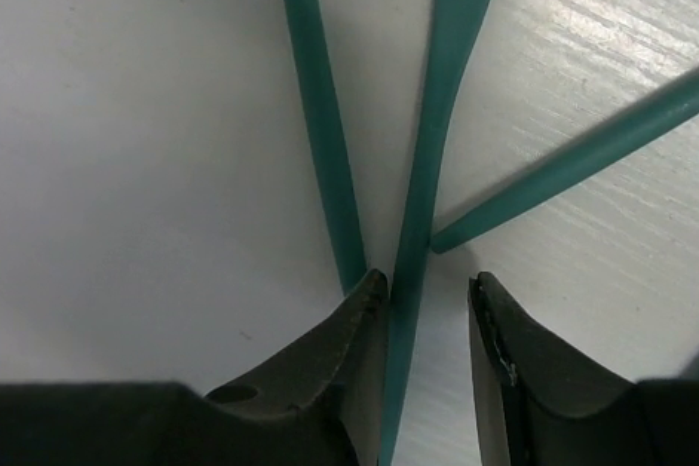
**Measuring horizontal pixel position from the image's left edge, is the teal handle at (698, 91) nearer to that edge than the teal spoon at (348, 251)?**
no

**With zero at the image's left edge, would a horizontal ruler reading at the teal spoon at (348, 251) exceed one at the teal handle at (698, 91)?**
no

